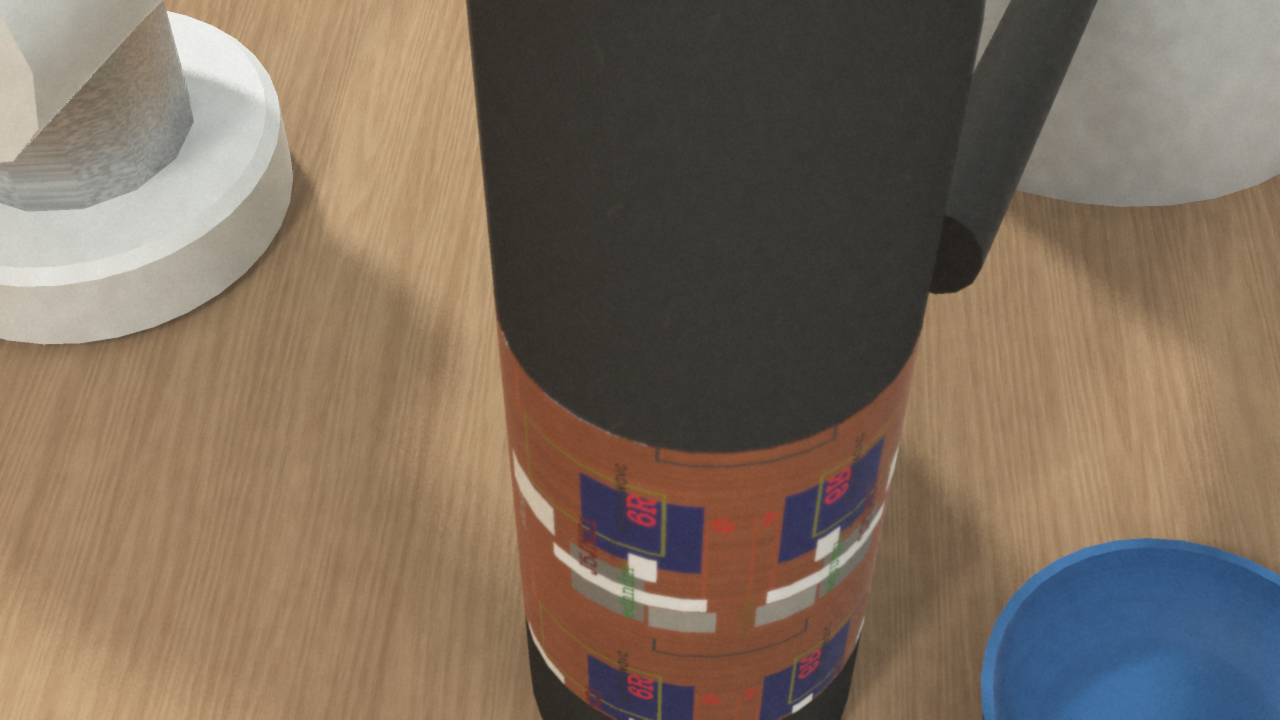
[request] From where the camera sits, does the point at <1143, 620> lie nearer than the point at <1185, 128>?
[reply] yep
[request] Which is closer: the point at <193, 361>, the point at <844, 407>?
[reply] point at <844, 407>
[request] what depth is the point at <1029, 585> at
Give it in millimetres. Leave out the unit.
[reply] 452
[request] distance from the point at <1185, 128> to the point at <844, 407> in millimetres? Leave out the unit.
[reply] 280
